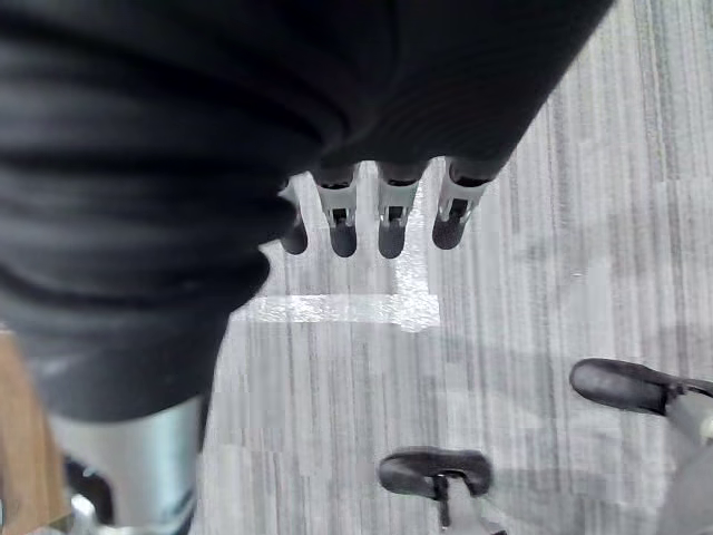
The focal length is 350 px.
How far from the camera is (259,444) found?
818mm

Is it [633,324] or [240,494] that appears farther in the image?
[240,494]

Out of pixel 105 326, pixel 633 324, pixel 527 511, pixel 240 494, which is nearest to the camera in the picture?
pixel 105 326

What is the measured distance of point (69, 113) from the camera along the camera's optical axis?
0.046 meters

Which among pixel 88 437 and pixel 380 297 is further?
pixel 380 297

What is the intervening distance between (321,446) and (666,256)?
0.670m

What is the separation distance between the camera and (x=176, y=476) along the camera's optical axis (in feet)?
0.258

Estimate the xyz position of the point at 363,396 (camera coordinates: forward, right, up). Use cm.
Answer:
(68.7, 4.8, -21.8)

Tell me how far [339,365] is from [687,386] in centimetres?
52.7

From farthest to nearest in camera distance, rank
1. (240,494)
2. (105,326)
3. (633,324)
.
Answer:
(240,494) → (633,324) → (105,326)

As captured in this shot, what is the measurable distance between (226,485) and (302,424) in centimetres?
30.5

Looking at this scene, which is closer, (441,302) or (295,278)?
(441,302)

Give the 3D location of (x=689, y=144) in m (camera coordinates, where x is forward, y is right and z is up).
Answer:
(0.481, 0.485, 0.194)

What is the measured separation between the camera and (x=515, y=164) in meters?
0.563

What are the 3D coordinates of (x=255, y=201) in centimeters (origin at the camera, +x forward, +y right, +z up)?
(6.3, -1.5, 1.5)

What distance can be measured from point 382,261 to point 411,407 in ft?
0.899

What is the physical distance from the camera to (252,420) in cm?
81.7

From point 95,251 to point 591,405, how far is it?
2.181ft

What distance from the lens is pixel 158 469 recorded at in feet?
0.245

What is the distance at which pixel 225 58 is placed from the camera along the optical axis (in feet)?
0.159

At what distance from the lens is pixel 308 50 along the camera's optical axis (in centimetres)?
5.2

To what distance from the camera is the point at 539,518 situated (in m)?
0.573

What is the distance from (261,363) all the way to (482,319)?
1.569 feet
